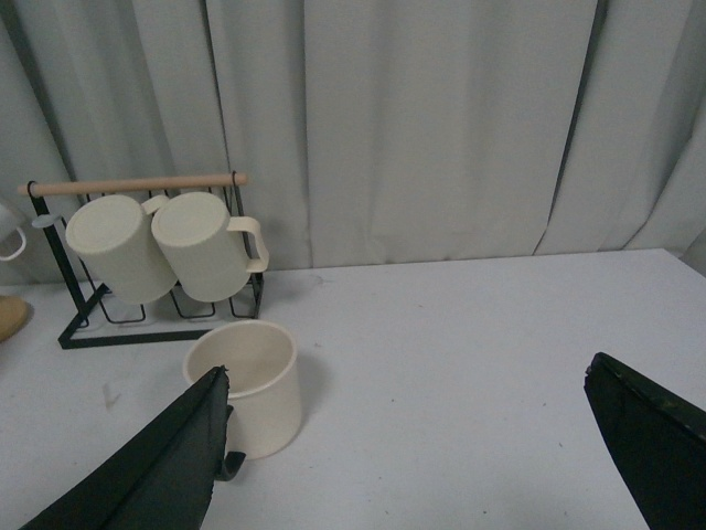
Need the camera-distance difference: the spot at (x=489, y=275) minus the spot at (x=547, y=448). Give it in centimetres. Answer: The gap is 25.1 centimeters.
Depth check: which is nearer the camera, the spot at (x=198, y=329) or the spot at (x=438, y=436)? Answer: It looks like the spot at (x=438, y=436) is nearer.
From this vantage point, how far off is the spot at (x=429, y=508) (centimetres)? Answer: 33.8 centimeters or so.
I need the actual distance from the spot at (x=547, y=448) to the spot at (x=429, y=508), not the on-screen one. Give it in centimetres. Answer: 12.3 centimeters or so.
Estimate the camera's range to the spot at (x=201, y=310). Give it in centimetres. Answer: Approximately 55.5 centimeters.
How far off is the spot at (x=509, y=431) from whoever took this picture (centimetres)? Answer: It's 39.9 centimeters away.
